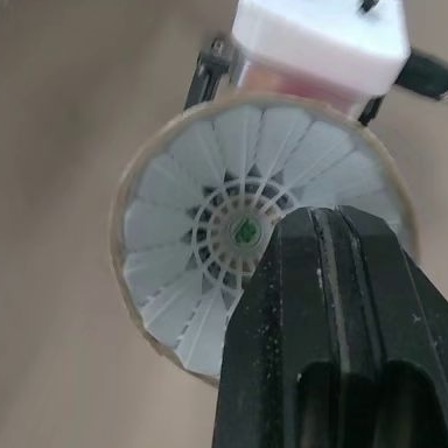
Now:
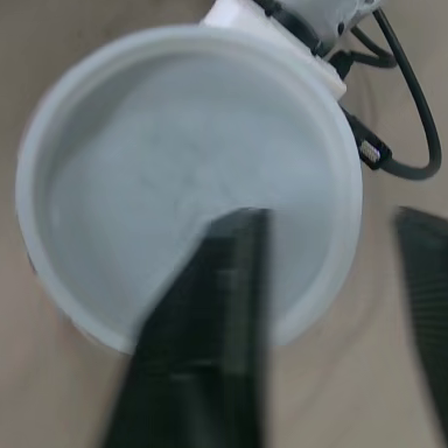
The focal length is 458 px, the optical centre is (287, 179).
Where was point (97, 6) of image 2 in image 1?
[63, 82]
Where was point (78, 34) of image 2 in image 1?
[55, 114]
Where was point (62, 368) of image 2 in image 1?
[152, 436]
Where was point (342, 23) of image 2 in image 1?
moved
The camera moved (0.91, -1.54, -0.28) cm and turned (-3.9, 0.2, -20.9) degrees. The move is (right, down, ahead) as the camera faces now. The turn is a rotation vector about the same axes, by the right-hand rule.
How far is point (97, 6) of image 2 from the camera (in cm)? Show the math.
In image 1: (63, 82)
Lens distortion: small
With the camera's turn undone = (63, 82) rotated by (3.9, -0.2, 20.9) degrees = (112, -27)
Parallax in y = -27 − 6 = -33 px
Pixels from centre = -27 − 179 = -206 px
Depth = (focal length × move down − pixels from centre × move ahead) / parallax = (458 × (-1.54) − (-206) × (-0.28)) / (-33) = (-705.32 − 57.68) / (-33) = -763 / (-33) = 23.1 cm
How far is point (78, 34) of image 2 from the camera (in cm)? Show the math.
In image 1: (55, 114)
Lens distortion: small
With the camera's turn undone = (55, 114) rotated by (3.9, -0.2, 20.9) degrees = (94, 2)
Parallax in y = 2 − 34 = -32 px
Pixels from centre = 2 − 179 = -177 px
Depth = (focal length × move down − pixels from centre × move ahead) / parallax = (458 × (-1.54) − (-177) × (-0.28)) / (-32) = (-705.32 − 49.56) / (-32) = -754.88 / (-32) = 23.6 cm
